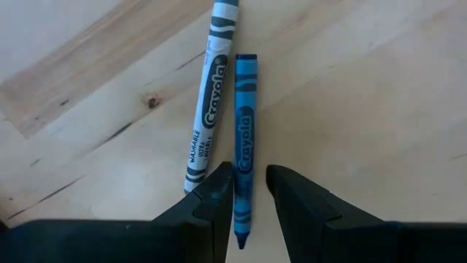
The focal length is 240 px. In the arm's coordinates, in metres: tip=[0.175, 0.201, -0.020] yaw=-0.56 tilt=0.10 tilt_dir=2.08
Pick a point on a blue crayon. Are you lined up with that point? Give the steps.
Blue crayon: pixel (245, 109)
Where the gripper would land: (256, 174)
Gap right in the picture: about -0.005 m
Gap up in the picture: about 0.032 m
Picture right, in the arm's axes = (cos(yaw), sin(yaw)) = (cos(-0.56), sin(-0.56)) = (0.847, -0.531)
Picture up, in the arm's axes = (-sin(yaw), cos(yaw)) = (0.531, 0.847)
Move = gap right * picture right + gap up * picture up = -0.005 * (0.847, -0.531) + 0.032 * (0.531, 0.847) = (0.013, 0.030) m
New position = tip + move = (0.175, 0.201) + (0.013, 0.030) = (0.188, 0.231) m
Length of the move = sqrt(0.013^2 + 0.030^2) = 0.033 m
Lined up (within 0.02 m)? 0.033 >= 0.02, so no
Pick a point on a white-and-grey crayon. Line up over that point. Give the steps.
White-and-grey crayon: pixel (211, 94)
Where the gripper would land: (256, 174)
Gap right in the picture: about -0.018 m
Gap up in the picture: about 0.038 m
Picture right, in the arm's axes = (cos(yaw), sin(yaw)) = (cos(-0.56), sin(-0.56)) = (0.847, -0.531)
Picture up, in the arm's axes = (-sin(yaw), cos(yaw)) = (0.531, 0.847)
Move = gap right * picture right + gap up * picture up = -0.018 * (0.847, -0.531) + 0.038 * (0.531, 0.847) = (0.005, 0.042) m
New position = tip + move = (0.175, 0.201) + (0.005, 0.042) = (0.180, 0.243) m
Length of the move = sqrt(0.005^2 + 0.042^2) = 0.042 m
Already lined up (within 0.02 m)? 0.042 >= 0.02, so no
